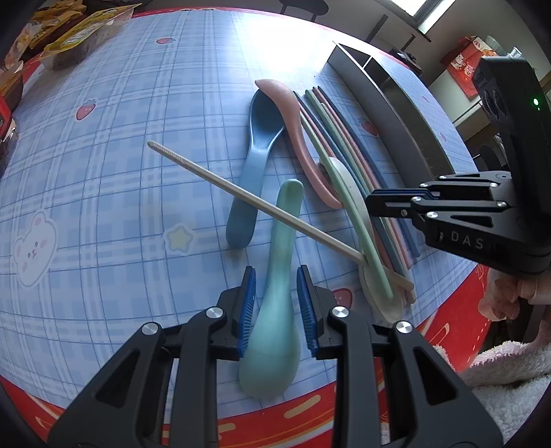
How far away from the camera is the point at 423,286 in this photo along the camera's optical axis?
0.175m

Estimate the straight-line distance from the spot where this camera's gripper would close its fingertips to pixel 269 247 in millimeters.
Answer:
20

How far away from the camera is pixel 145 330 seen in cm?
6.0

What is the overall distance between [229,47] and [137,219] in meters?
0.252

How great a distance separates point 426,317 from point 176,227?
0.246 meters

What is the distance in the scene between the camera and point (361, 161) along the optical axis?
7.59 inches

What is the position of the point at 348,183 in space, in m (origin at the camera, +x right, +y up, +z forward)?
(0.056, 0.030, 0.156)

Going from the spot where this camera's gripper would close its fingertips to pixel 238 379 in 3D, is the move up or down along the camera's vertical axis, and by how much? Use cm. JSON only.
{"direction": "down", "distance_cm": 6.5}

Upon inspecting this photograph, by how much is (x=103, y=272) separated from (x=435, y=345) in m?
0.312

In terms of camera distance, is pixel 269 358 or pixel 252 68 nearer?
pixel 269 358

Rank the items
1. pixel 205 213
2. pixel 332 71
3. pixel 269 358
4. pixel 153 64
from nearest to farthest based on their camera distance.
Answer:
pixel 269 358
pixel 205 213
pixel 153 64
pixel 332 71

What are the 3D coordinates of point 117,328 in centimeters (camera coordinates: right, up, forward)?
(-9.8, -6.7, 9.2)

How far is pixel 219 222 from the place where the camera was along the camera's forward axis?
5.36 inches

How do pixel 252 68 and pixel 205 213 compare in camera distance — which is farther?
pixel 252 68

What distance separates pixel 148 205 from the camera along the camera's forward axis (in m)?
0.124

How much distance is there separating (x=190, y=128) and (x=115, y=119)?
3.04 inches

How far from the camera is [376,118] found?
0.226 m

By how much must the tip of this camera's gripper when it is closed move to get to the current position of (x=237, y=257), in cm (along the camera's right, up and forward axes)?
(-2.4, 1.2, 0.2)

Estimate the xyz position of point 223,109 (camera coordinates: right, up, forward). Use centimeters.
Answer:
(-4.7, 10.0, 16.8)

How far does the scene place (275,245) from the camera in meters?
0.136

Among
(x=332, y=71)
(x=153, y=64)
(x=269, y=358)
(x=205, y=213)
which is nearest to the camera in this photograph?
(x=269, y=358)

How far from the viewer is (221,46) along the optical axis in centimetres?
20.7

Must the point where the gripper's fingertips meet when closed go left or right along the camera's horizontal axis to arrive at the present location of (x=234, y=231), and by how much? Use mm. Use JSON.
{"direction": "left", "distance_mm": 24}

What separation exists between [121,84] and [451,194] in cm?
32.7

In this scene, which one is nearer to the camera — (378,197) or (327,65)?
(378,197)

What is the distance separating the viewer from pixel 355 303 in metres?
0.147

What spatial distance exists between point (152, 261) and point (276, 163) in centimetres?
11.6
